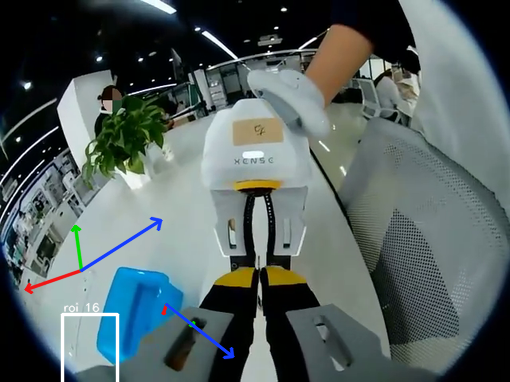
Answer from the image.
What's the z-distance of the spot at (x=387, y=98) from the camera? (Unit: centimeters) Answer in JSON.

{"estimate_cm": 113.7}

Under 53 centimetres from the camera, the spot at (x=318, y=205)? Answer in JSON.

{"estimate": true}

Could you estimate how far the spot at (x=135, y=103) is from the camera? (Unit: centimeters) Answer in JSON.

{"estimate_cm": 40.6}

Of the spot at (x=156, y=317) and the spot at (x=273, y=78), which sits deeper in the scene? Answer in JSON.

{"estimate": "spot at (x=156, y=317)"}

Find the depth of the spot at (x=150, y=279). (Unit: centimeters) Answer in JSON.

{"estimate_cm": 18.1}

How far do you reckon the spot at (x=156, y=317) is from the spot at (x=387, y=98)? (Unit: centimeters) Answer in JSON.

{"estimate_cm": 208.1}

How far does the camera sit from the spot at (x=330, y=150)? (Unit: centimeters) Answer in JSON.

{"estimate_cm": 212.8}

